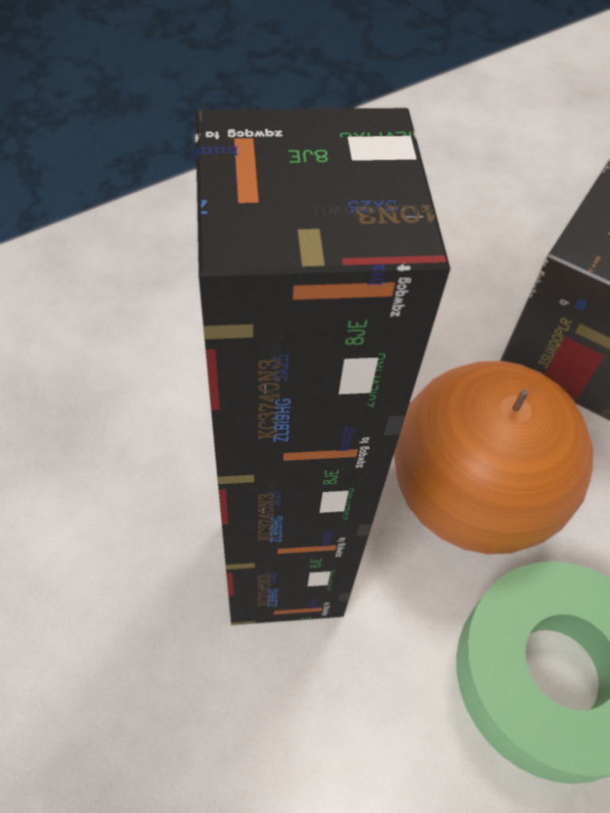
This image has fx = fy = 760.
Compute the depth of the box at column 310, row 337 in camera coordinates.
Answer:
approximately 13.8 cm
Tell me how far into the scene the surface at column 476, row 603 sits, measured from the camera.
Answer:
approximately 28.7 cm
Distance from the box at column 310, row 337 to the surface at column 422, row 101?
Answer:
approximately 36.6 cm
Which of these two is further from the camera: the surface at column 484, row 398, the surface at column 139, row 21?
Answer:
the surface at column 139, row 21
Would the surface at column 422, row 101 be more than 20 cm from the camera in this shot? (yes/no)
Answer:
yes
